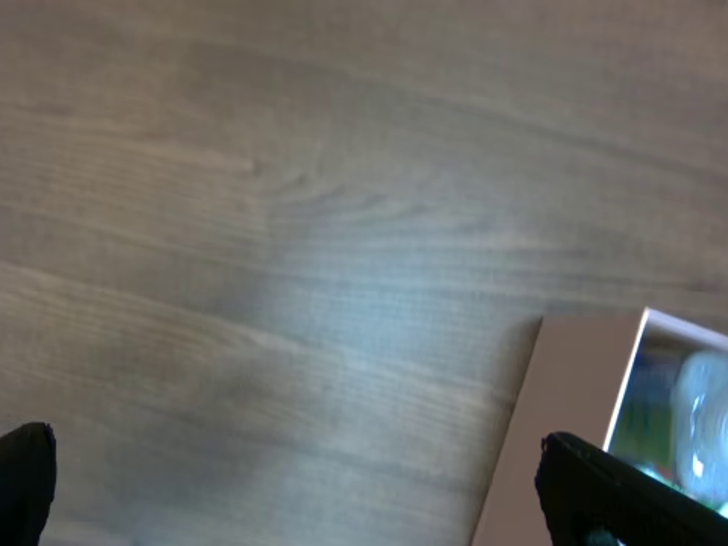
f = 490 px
Is the box seen at (587, 346) rightward of where the gripper currently is? Write 1 for yes and 0 for no. 1
In this picture, how far from the camera is the box seen at (587, 346)? Around 30.7 centimeters.
